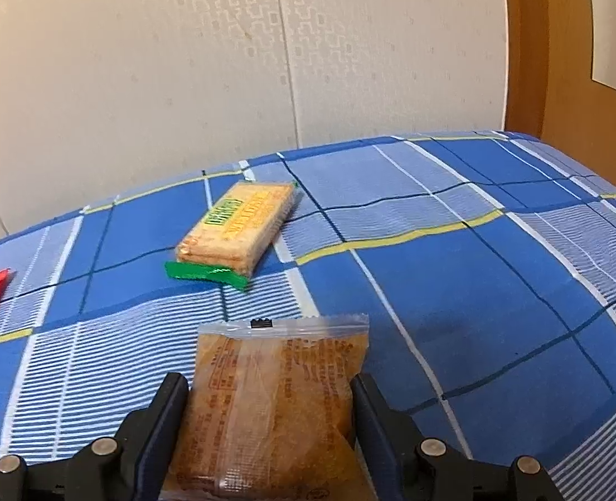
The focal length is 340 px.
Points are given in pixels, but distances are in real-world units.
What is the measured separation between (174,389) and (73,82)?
34.9cm

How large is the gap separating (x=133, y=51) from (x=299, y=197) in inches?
9.40

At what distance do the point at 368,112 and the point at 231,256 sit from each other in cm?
30.7

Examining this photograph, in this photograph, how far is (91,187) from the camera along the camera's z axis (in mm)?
335

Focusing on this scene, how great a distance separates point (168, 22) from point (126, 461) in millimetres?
373

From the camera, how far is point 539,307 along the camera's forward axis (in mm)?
159

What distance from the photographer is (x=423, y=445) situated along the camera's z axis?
2.90 inches

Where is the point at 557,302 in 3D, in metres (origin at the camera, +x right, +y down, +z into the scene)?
(0.148, 0.025, 0.160)

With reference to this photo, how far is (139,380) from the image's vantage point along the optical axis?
13.8 cm

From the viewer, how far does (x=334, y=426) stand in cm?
9.5

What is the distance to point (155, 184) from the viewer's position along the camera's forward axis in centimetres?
31.8

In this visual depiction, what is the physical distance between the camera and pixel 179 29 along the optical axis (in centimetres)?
28.4

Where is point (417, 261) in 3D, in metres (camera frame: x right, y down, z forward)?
(0.065, 0.005, 0.196)

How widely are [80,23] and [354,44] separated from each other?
1.001 ft

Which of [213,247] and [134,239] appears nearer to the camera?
[213,247]

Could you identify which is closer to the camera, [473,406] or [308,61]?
[473,406]

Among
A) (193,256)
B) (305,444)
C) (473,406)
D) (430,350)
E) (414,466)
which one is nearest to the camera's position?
(414,466)

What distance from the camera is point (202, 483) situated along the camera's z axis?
78 mm

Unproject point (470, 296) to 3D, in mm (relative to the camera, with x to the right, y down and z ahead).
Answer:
(89, 23, 170)

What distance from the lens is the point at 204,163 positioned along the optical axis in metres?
0.375

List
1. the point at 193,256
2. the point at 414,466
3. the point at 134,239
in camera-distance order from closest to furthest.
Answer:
the point at 414,466
the point at 193,256
the point at 134,239

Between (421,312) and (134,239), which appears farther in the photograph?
(134,239)

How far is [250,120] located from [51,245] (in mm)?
249
